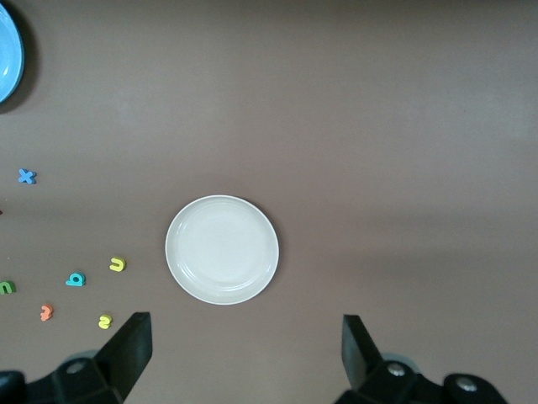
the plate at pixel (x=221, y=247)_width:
0.20 m
